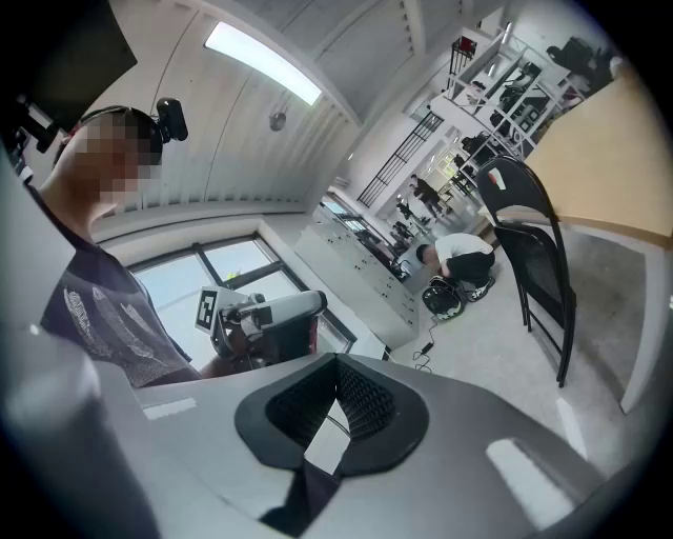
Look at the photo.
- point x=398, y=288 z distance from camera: 219.7 centimeters
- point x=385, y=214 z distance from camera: 714.8 centimeters
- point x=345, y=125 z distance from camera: 212.7 centimeters
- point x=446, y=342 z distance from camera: 121.1 centimeters
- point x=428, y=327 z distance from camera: 161.9 centimeters
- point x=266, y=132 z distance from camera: 140.1 centimeters
